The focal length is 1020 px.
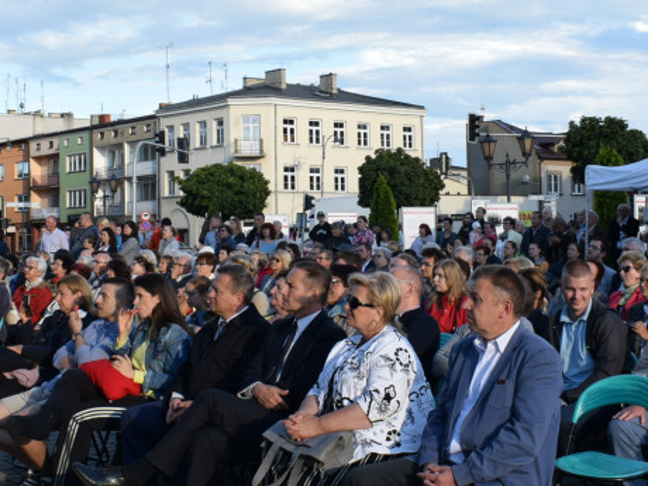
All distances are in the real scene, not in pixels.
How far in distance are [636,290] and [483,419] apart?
380 cm

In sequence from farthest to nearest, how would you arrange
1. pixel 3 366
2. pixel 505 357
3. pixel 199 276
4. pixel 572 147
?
pixel 572 147
pixel 199 276
pixel 3 366
pixel 505 357

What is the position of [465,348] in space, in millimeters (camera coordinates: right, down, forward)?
(683, 506, 4947)

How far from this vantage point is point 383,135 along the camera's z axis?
245ft

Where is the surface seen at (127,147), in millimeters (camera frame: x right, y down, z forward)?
(-15196, -7432, 78454)

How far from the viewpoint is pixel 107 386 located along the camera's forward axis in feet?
22.5

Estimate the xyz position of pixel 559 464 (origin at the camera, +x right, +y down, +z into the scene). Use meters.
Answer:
(1.21, 1.13, 5.28)

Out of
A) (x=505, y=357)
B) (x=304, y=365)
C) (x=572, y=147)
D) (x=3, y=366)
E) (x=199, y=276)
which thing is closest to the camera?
(x=505, y=357)

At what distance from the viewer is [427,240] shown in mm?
20748

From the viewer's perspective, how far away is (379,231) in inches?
1170

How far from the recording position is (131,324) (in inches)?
284

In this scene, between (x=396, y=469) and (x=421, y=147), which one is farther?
(x=421, y=147)

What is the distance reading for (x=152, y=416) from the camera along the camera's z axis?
6292mm

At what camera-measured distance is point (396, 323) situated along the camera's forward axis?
6.68m

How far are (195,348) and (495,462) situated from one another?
8.31ft

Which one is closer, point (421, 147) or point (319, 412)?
point (319, 412)

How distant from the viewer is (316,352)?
5.92m

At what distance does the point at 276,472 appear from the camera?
5202 millimetres

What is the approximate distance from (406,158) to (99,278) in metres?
55.1

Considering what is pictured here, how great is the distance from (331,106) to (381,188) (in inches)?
1435

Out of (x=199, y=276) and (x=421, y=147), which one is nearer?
(x=199, y=276)

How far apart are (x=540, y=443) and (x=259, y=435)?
5.84ft

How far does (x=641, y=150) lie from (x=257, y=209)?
25579 millimetres
